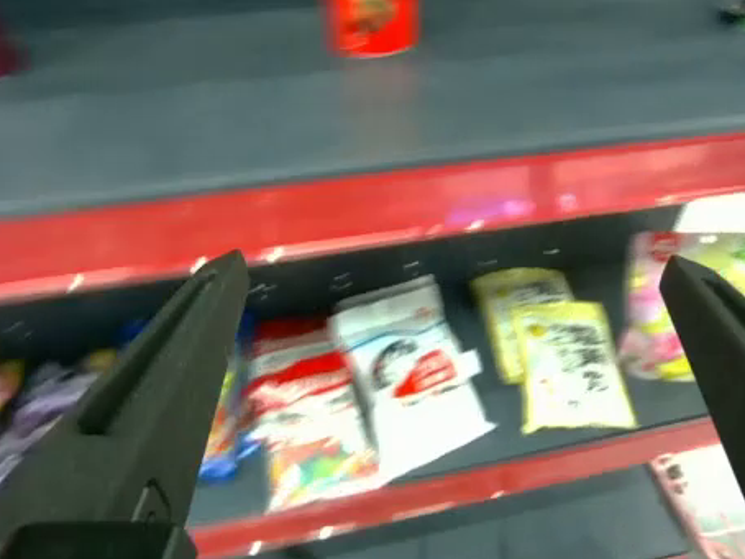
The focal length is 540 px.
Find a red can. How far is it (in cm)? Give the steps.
Position in the image: (371, 18)
Opposite edges: (329, 24), (419, 24)
Span in pixels = 419 - 329 = 90 px
Physical span ≈ 7.1 cm
Distance = focal length * physical span / span in pixels = 540 * 7.1 / 90 = 42.6 cm
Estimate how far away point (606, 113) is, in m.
0.336
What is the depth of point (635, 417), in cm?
66.0
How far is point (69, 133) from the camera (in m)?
0.340
